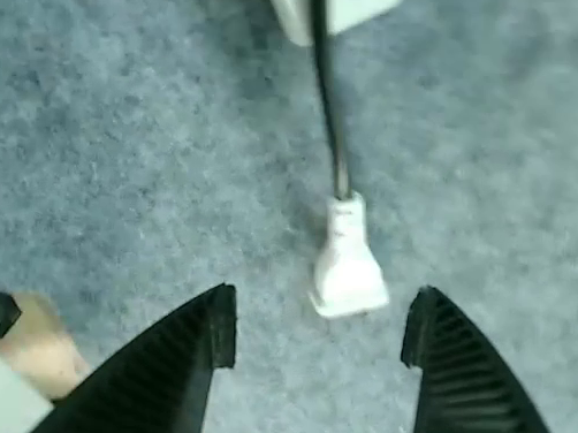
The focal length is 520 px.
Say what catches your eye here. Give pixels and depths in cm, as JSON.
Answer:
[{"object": "loose white plug", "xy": [350, 268], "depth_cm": 16.0}]

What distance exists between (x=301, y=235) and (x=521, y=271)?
75 mm

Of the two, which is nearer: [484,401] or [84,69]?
[484,401]

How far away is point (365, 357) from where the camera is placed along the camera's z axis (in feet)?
0.615

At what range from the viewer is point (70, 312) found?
17.3 cm

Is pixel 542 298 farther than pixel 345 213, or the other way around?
pixel 542 298

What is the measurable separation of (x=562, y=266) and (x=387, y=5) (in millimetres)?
108

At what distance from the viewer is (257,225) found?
16.4 cm

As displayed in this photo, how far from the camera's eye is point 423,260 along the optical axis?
173mm

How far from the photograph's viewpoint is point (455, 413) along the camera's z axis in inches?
3.44

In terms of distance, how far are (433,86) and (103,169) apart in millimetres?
100

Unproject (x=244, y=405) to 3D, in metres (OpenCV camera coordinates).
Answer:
(-0.016, 0.070, 0.193)

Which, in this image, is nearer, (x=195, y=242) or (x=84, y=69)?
(x=84, y=69)

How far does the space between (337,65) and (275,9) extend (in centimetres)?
2.3

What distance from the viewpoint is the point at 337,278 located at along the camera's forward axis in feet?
0.527

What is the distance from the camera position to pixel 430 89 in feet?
0.496

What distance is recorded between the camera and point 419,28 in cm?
14.4

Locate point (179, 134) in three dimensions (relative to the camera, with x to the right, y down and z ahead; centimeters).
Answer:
(-3.2, -2.4, 15.2)
